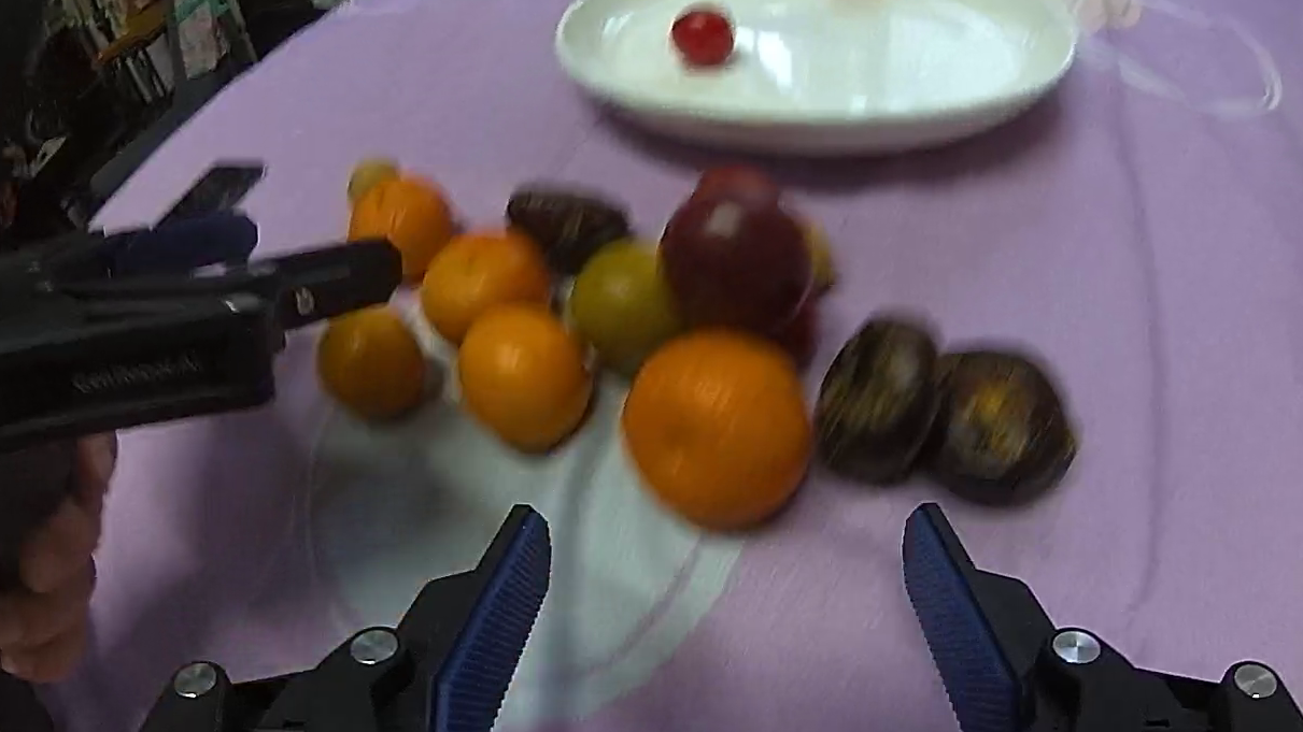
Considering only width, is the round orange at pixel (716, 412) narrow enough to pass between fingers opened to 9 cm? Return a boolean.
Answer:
true
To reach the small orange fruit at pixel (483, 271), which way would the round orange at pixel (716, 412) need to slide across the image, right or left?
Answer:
left
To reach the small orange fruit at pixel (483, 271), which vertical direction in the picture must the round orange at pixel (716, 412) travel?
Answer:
up
